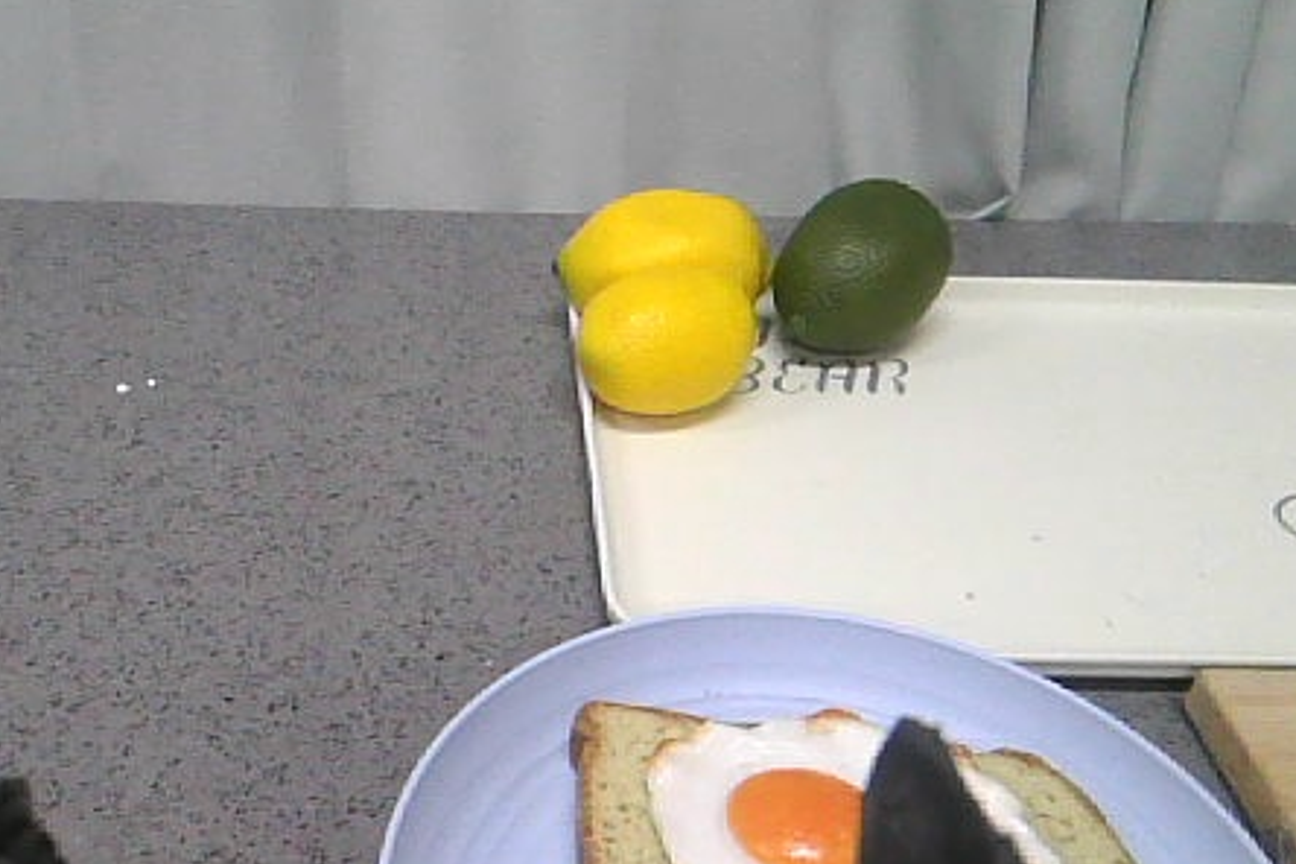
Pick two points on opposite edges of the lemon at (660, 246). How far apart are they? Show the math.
Physical span ≈ 8.4 cm
Edges: (560, 252), (764, 241)
Span in pixels = √((764 - 560)² + (252 - 241)²) = 204 px
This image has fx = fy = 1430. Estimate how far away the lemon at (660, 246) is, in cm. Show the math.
Distance = focal length × physical span / span in pixels = 1430 × 8.4 / 204 = 58.9 cm
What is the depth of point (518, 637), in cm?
46.9
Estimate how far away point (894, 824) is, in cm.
10.7
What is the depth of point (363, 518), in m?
0.520
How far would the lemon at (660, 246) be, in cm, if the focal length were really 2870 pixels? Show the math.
Distance = focal length × physical span / span in pixels = 2870 × 8.4 / 204 = 118.2 cm
